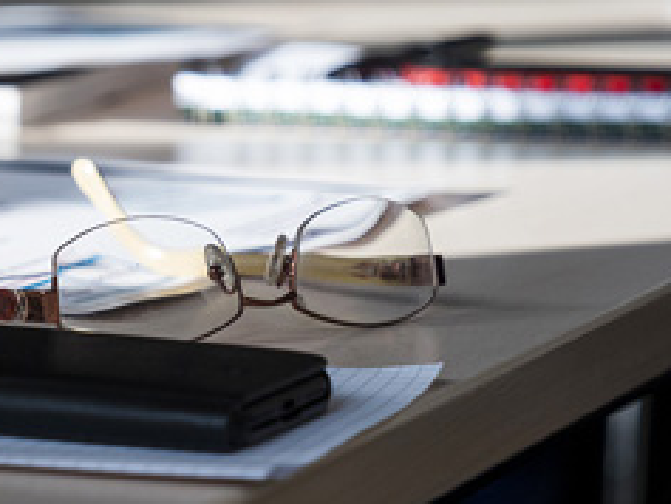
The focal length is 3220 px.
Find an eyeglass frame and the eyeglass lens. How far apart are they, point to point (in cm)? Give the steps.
Eyeglass frame: at (46, 295), depth ≈ 74.5 cm
Eyeglass lens: at (145, 278), depth ≈ 76.4 cm
Difference across the image ≈ 2.4 cm
Depth difference = 76.4 - 74.5 = 1.9 cm
Straight-line distance = √(difference across the image² + depth difference²) = √(2.4² + 1.9²) = 3.1 cm
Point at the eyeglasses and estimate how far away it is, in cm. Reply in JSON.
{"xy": [191, 270], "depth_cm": 76.0}
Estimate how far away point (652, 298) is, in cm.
78.9
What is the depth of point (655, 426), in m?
1.06
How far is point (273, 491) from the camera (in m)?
0.65
